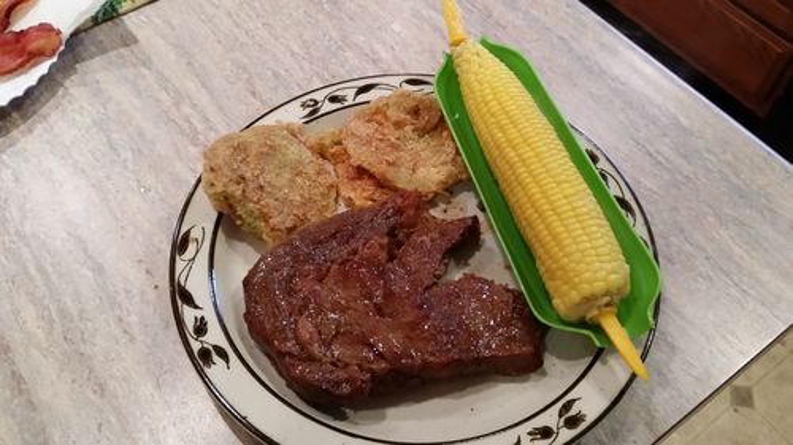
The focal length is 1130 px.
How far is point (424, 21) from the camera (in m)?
0.797
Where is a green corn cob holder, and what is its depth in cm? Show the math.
Pixel: (508, 230)
Endpoints: (448, 56), (635, 334)
Size in pixels = sqrt((635 - 448)^2 + (334 - 56)^2) = 335 px
Actual size ≈ 18.9 cm
Distance = focal length * actual size / size in pixels = 1130 * 18.9 / 335 = 63.8 cm
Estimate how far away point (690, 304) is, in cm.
65.2
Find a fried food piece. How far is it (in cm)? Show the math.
Pixel: (268, 181)
Endpoints: (203, 157), (335, 203)
Size in pixels = sqrt((335 - 203)^2 + (203 - 157)^2) = 140 px
Actual size ≈ 8.2 cm
Distance = focal length * actual size / size in pixels = 1130 * 8.2 / 140 = 66.2 cm
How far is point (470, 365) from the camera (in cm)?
59.0
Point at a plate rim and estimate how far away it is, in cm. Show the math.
Pixel: (264, 434)
Endpoints: (168, 273), (658, 301)
Size in pixels = sqrt((658 - 168)^2 + (301 - 273)^2) = 491 px
Actual size ≈ 25.3 cm
Distance = focal length * actual size / size in pixels = 1130 * 25.3 / 491 = 58.2 cm
